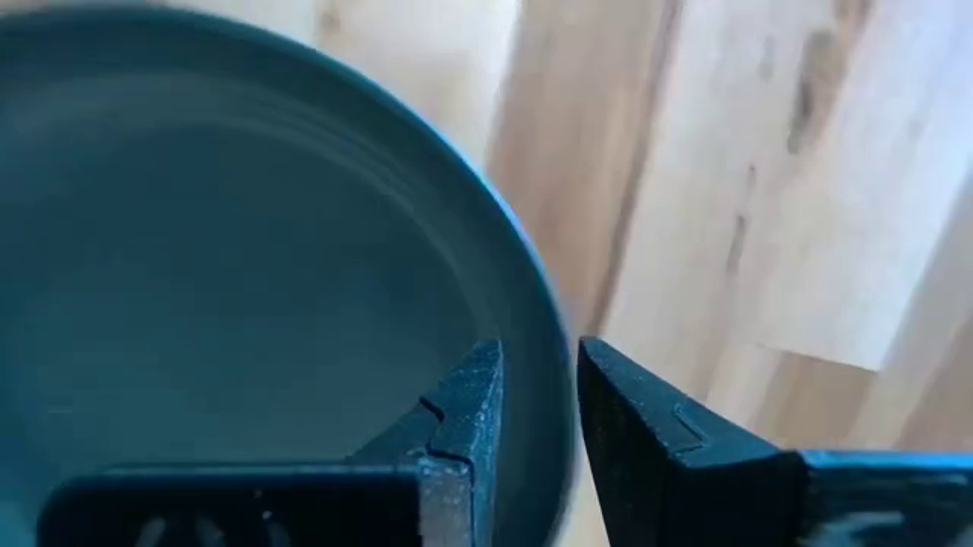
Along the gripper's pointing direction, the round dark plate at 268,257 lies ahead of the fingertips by 2.6 cm.
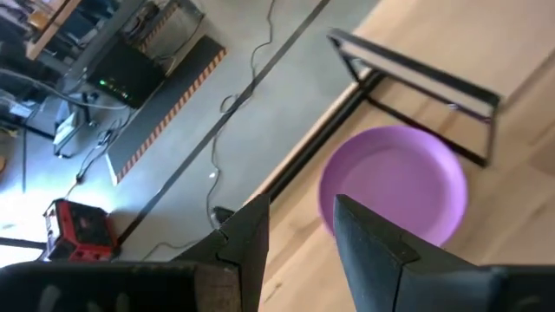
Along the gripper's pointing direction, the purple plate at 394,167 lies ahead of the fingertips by 29.3 cm.
